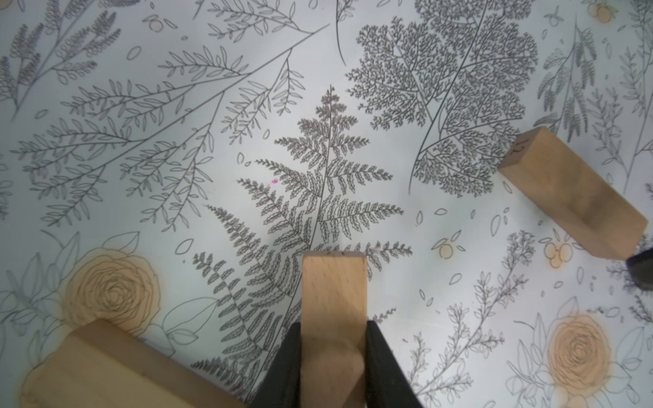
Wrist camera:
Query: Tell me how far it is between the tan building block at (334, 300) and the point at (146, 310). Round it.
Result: 9 centimetres
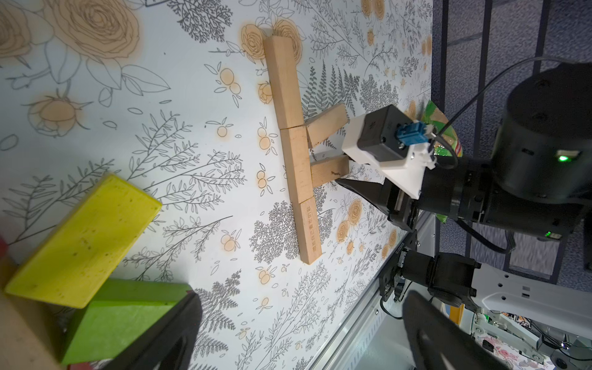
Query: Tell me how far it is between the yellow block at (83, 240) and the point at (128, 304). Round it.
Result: 4 centimetres
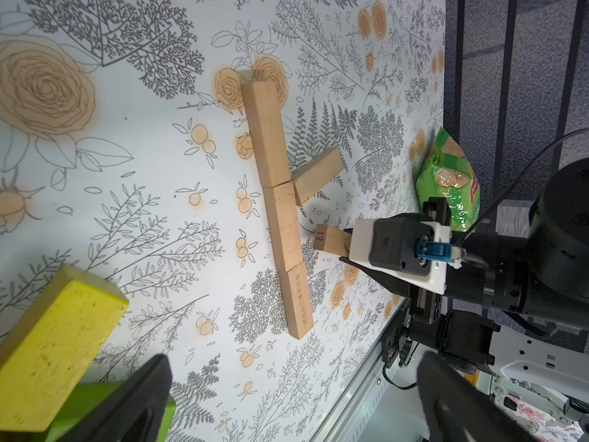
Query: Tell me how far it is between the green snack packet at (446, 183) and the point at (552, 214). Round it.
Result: 30 centimetres
